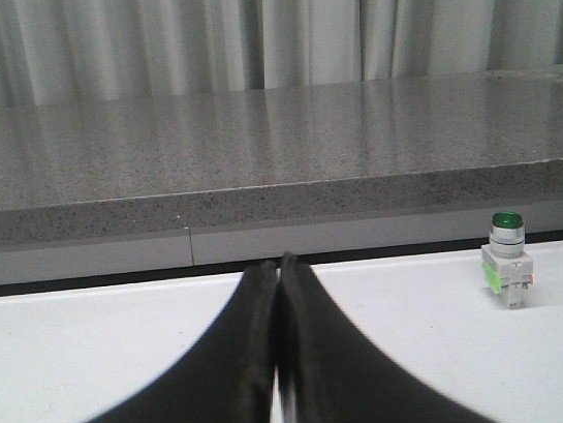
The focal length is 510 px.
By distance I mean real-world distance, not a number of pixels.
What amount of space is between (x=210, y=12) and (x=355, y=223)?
0.70 metres

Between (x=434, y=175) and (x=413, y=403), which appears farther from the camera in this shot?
(x=434, y=175)

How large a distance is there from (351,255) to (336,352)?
0.49 metres

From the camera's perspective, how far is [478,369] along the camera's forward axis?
39.0 cm

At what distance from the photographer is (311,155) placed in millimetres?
601

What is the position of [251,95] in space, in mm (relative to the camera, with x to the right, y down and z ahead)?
(-62, -240, 1037)

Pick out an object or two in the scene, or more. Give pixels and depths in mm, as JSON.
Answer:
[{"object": "green-capped white switch", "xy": [506, 261], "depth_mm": 439}]

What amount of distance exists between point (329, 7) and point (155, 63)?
1.276 ft

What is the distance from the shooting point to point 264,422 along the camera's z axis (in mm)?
83

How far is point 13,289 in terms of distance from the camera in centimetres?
53.6

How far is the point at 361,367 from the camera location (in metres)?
0.08

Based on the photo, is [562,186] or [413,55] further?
[413,55]

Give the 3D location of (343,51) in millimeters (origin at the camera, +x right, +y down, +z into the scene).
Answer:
(133, -343, 1069)

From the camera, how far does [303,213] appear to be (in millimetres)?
524

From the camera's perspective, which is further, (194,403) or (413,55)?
(413,55)

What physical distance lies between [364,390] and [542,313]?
437mm

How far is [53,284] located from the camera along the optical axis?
21.29 inches

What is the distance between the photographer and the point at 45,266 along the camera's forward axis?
0.53m
